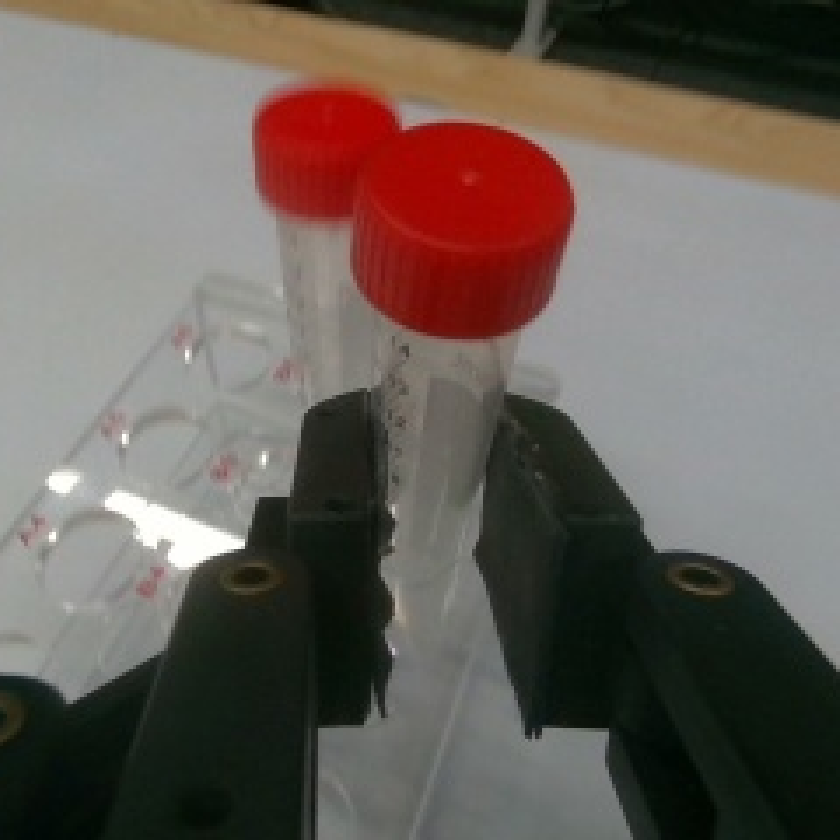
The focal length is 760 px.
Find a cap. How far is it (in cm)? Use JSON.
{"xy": [463, 222], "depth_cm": 5.6}
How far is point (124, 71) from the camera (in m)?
0.359
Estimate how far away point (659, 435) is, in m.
0.229
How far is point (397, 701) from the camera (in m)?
0.177
